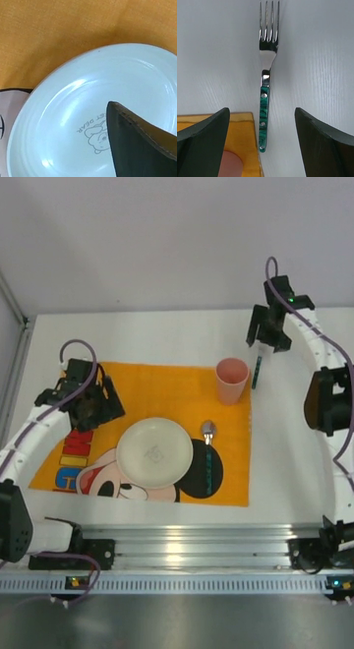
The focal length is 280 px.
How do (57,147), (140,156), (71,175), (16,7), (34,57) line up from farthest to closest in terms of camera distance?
(71,175) → (57,147) → (34,57) → (16,7) → (140,156)

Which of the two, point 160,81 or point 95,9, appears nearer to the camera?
point 95,9

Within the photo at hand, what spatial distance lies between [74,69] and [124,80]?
2.40 inches

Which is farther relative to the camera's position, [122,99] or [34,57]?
[122,99]

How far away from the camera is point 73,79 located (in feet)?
0.811

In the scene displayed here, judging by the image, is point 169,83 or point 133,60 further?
point 169,83

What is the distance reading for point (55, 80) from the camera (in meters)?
0.228

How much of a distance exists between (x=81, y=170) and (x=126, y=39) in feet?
0.469

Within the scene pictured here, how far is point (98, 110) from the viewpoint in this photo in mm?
277

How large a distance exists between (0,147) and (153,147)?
196 millimetres

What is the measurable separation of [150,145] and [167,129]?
0.229 m

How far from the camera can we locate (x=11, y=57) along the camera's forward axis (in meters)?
0.226

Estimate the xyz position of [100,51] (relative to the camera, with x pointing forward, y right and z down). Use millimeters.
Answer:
(227, 9, -29)

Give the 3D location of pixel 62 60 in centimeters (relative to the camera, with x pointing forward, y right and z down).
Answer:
(24.4, -2.3, -2.4)

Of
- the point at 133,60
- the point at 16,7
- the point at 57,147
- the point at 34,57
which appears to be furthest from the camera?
the point at 57,147

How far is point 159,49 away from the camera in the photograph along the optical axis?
24.8 cm

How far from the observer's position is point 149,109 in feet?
0.980

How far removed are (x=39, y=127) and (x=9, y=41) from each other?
0.287ft

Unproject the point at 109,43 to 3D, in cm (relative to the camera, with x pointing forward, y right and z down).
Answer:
(25.5, 1.8, -4.0)

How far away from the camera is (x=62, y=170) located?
29.4 centimetres

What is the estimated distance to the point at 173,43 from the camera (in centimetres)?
28.1

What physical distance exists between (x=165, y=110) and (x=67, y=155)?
110 mm

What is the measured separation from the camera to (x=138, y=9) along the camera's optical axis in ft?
0.831
